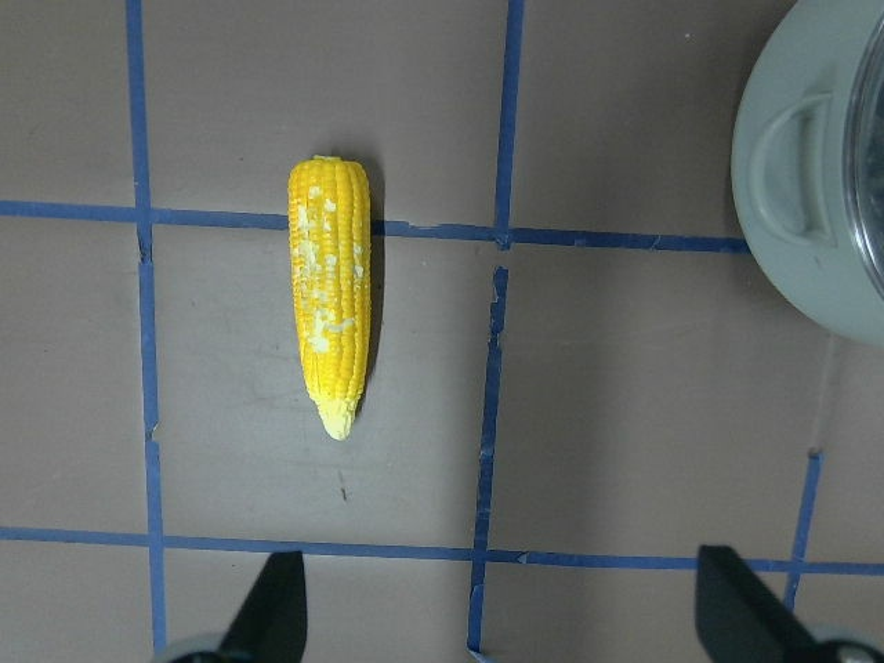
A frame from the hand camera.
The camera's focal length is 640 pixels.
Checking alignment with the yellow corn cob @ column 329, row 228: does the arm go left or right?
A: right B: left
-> B
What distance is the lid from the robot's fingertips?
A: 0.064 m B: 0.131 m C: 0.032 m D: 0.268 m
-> D
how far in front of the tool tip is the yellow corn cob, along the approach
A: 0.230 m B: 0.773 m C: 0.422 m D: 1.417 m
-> A
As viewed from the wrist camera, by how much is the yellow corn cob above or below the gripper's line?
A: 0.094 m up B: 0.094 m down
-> A
